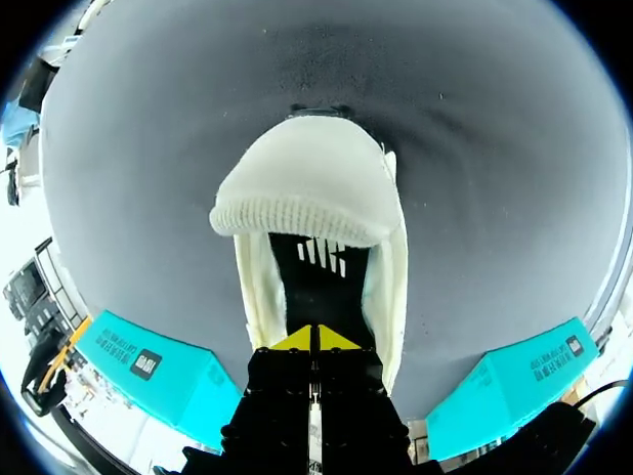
The distance from the camera to pixel x=202, y=191 minus the distance to pixel x=375, y=139 comes out to 2.9 cm.
From pixel x=334, y=276 to pixel x=338, y=74 it is 14.0 cm.
From where the picture was taken, pixel x=334, y=276 is about 14.0 cm away.
Of pixel x=437, y=265 and pixel x=338, y=74, the shallower in depth is pixel x=338, y=74.
Relative to the camera, pixel x=190, y=230 sits at a depth of 18.2 cm.
